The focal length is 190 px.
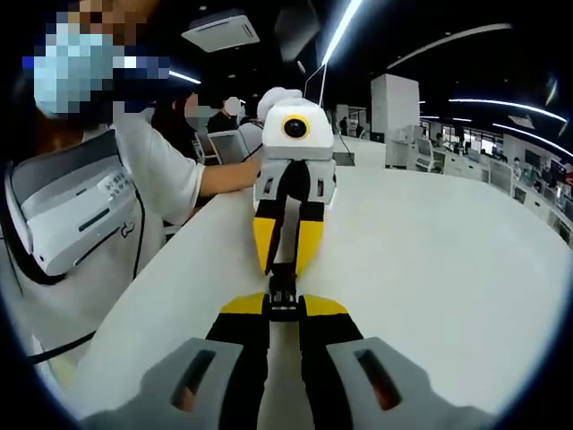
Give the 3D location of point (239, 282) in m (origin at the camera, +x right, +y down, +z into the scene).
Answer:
(-0.045, 0.066, 0.167)

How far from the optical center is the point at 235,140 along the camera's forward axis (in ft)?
4.015

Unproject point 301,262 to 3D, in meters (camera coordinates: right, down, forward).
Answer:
(0.012, 0.041, 0.156)

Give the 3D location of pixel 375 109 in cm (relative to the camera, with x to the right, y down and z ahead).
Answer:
(240.9, -281.0, 416.0)

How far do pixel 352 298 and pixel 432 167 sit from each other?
3509mm

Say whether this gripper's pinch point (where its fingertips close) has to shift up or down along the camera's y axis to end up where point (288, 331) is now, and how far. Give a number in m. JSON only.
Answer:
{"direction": "down", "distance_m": 0.031}

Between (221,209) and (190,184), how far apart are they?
0.120 metres

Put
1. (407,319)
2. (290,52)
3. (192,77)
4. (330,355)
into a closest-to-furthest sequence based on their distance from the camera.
(330,355) → (407,319) → (290,52) → (192,77)

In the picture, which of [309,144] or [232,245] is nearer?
[309,144]

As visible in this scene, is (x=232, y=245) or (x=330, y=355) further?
(x=232, y=245)

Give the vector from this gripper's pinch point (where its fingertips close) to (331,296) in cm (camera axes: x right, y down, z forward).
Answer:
(2.7, 1.6, 1.9)

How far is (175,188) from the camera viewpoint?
1.159ft

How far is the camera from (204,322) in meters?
0.123

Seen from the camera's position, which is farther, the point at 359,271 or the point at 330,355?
the point at 359,271

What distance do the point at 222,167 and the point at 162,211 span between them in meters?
0.170

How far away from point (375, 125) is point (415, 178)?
487.4 cm

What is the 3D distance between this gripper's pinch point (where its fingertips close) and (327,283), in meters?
0.044

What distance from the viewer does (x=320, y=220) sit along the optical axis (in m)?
0.171

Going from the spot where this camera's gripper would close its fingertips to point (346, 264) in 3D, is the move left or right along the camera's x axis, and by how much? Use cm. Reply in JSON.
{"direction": "right", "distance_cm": 5.1}

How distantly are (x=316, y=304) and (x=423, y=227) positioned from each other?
24.2 centimetres

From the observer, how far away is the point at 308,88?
851 millimetres

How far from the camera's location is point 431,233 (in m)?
0.219

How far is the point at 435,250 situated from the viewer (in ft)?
0.604

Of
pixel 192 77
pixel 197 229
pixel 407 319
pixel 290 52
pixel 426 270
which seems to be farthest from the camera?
pixel 192 77

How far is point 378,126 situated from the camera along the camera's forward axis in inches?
165.73

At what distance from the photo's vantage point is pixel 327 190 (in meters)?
0.189

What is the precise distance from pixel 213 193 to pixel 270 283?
31.9 cm
